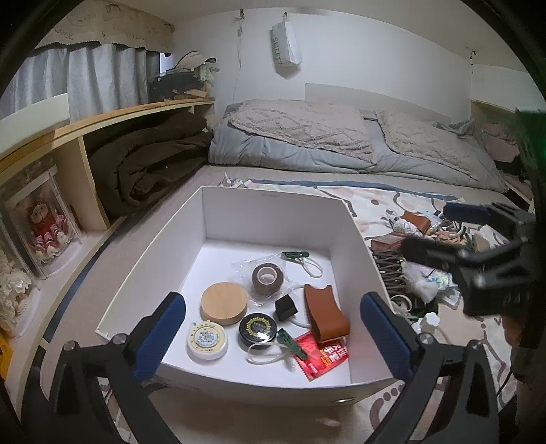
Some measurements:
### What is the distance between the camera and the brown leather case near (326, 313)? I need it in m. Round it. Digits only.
0.28

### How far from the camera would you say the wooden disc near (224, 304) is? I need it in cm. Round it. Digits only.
28

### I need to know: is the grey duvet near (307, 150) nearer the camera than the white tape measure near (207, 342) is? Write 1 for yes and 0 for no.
0

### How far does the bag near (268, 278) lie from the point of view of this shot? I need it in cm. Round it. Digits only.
31

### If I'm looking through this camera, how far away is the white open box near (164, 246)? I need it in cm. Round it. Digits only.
25

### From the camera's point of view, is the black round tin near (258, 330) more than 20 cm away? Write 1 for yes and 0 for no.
1

